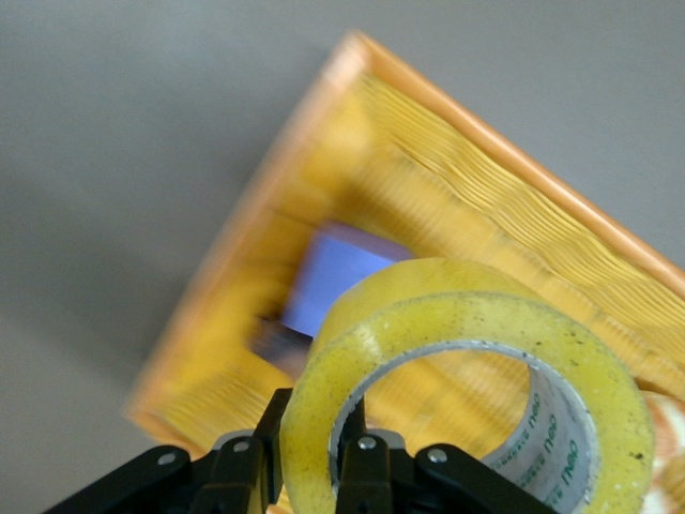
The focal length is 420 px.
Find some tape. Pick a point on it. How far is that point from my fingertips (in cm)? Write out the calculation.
Where the fingertips would meet: pixel (318, 409), depth ≈ 16.4 cm
Tape: pixel (576, 449), depth ≈ 12.5 cm
Forward = object depth − fingertip depth = 12.5 − 16.4 = -3.9 cm
Right of the fingertips ≈ 8.1 cm
Down from the fingertips ≈ -0.2 cm
Straight-line distance = √(forward² + right² + down²) = √((-3.9)² + 8.1² + (-0.2)²) = 9.0 cm
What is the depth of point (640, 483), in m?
0.117
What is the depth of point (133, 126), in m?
0.297
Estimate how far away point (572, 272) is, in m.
0.262
